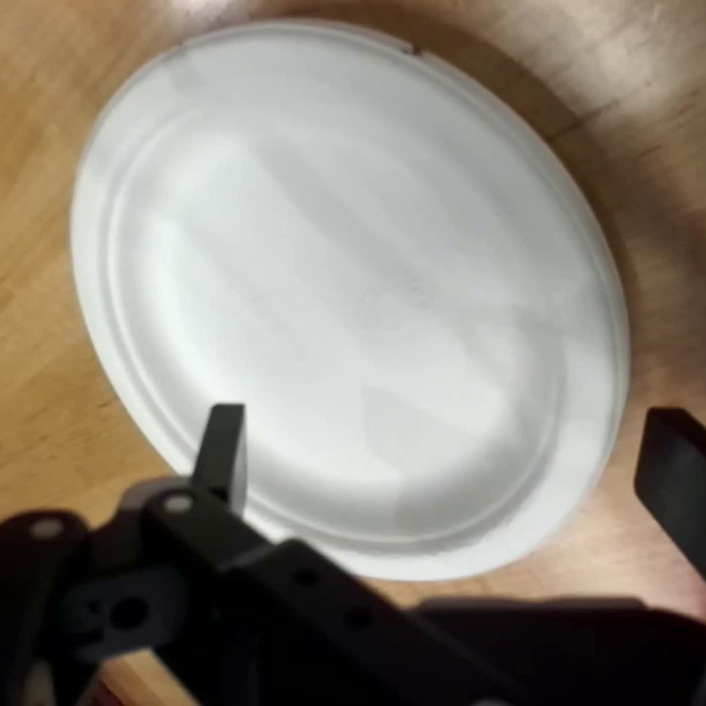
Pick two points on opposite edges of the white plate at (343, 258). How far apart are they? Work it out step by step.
Actual size: about 14.4 cm
Edges: (99, 119), (602, 468)
Apparent size = sqrt((602 - 99)^2 + (468 - 119)^2) = 612 px
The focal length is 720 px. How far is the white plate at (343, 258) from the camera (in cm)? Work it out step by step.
Distance = focal length * actual size / apparent size = 720 * 14.4 / 612 = 16.9 cm
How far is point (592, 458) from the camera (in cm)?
15.7
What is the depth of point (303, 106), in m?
0.156
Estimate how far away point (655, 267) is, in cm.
15.0
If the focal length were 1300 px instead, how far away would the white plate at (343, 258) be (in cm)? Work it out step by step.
Distance = focal length * actual size / apparent size = 1300 * 14.4 / 612 = 30.6 cm
